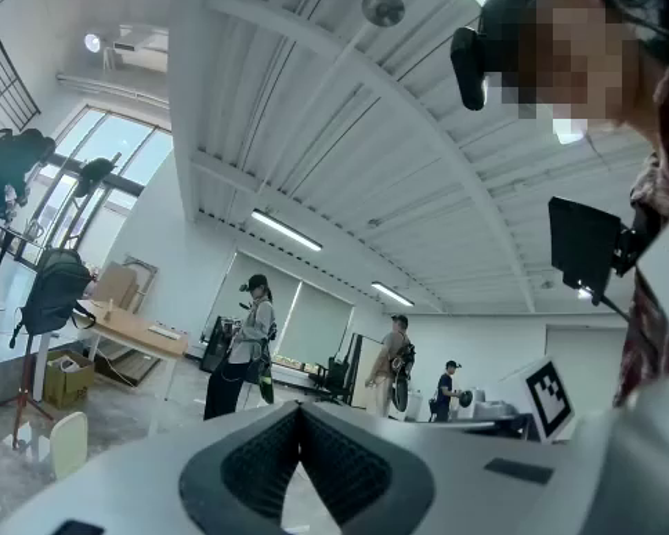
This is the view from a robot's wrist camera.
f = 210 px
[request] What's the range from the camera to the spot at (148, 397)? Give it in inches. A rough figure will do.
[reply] 53 in
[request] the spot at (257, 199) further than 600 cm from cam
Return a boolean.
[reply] false
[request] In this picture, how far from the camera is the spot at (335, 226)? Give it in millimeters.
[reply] 3230 mm
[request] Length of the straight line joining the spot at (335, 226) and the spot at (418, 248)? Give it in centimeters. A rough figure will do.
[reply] 130 cm
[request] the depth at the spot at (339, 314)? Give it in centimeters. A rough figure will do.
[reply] 537 cm
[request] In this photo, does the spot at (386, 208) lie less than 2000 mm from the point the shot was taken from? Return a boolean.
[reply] false
